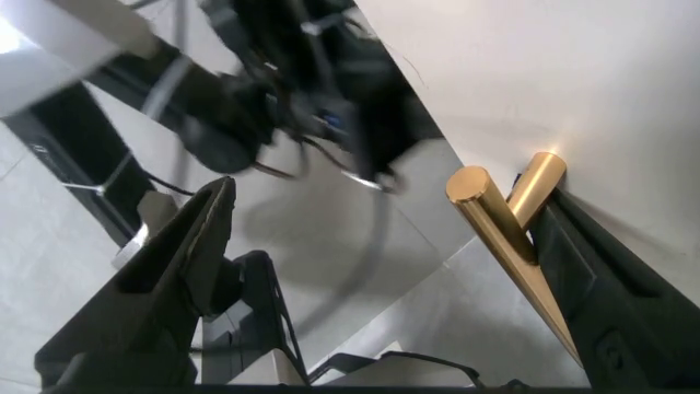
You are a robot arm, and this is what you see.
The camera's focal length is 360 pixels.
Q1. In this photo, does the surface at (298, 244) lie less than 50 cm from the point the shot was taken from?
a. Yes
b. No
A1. b

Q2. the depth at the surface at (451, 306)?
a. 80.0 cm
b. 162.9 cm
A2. a

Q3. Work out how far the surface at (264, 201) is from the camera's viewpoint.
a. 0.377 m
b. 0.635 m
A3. b

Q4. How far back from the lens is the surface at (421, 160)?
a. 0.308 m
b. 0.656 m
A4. b

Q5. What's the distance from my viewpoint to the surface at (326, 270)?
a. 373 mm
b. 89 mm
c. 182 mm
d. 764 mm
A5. d

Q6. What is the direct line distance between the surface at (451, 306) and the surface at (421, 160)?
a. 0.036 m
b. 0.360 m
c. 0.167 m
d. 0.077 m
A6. b

